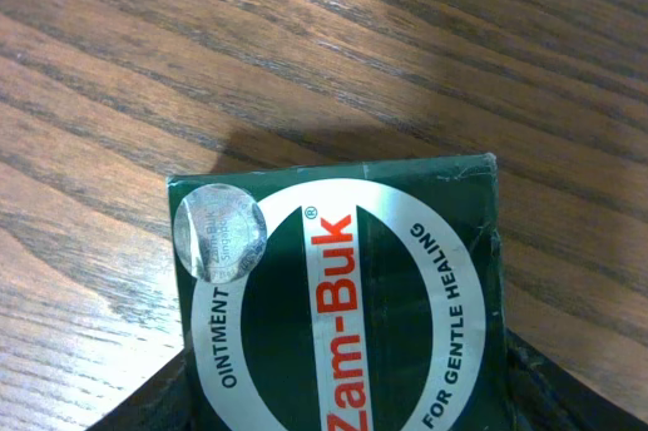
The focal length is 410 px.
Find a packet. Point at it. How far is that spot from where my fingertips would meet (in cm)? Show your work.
Where the fingertips would meet: pixel (333, 368), depth ≈ 9.5 cm
Packet: pixel (336, 257), depth ≈ 7.3 cm
Ahead = object depth - fingertip depth = 7.3 - 9.5 = -2.2 cm
Right of the fingertips ≈ 0.1 cm
Down from the fingertips ≈ -2.8 cm
Straight-line distance = √(ahead² + right² + down²) = √((-2.2)² + 0.1² + (-2.8)²) = 3.6 cm
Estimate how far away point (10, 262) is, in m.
0.100
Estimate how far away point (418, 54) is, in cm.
9.6
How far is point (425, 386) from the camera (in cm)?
7.4
